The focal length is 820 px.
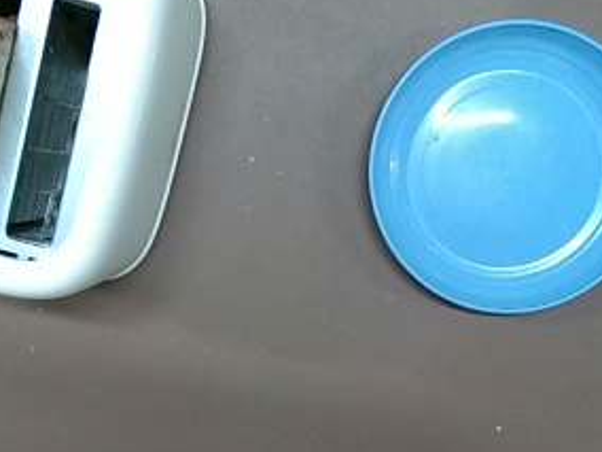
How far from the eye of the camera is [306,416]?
0.60 m

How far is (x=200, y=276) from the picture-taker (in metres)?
0.60

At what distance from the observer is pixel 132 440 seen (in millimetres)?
604

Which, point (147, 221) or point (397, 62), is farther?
point (397, 62)

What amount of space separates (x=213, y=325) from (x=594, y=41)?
1.093 ft

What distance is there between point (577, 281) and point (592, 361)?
0.07 m

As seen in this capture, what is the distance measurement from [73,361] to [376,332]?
226 mm

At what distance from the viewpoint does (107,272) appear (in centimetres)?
48.2

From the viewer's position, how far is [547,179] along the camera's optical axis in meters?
0.59

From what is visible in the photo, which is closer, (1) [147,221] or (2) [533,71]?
(1) [147,221]

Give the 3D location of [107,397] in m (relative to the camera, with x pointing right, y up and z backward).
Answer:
(-0.146, -0.129, -0.601)

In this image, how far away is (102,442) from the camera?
0.60 m

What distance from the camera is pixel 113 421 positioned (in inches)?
23.72

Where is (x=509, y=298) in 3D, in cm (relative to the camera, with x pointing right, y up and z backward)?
(14.7, -5.2, -58.5)

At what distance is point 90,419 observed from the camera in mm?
602

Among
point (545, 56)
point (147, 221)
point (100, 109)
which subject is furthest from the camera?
point (545, 56)

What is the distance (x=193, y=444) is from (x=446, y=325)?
8.18 inches

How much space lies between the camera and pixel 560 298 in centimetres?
58.1

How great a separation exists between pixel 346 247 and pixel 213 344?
12.1cm

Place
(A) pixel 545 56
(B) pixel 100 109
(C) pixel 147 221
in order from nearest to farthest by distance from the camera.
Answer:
(B) pixel 100 109 → (C) pixel 147 221 → (A) pixel 545 56

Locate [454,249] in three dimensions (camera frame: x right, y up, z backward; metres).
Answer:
(0.108, -0.018, -0.590)

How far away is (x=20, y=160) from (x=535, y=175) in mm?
348

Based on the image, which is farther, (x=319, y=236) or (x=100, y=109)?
(x=319, y=236)
